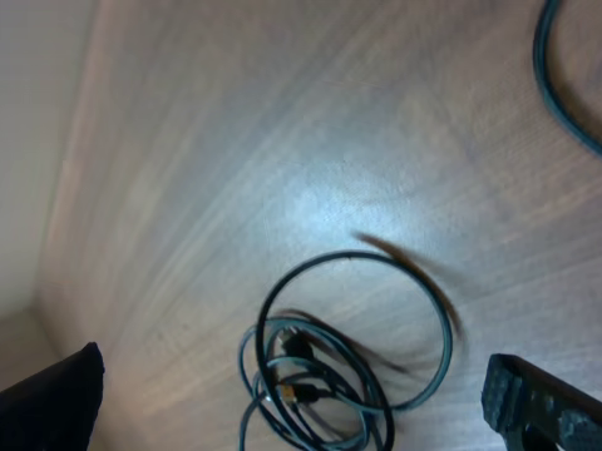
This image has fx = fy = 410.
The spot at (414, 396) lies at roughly 30.2 cm from the camera.
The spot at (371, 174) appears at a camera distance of 26.6 cm.
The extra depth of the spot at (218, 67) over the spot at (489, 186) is 10.4 cm.
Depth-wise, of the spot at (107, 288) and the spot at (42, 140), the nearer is the spot at (42, 140).
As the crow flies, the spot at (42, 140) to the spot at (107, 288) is 23.9 cm.
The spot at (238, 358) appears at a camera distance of 43.6 cm.
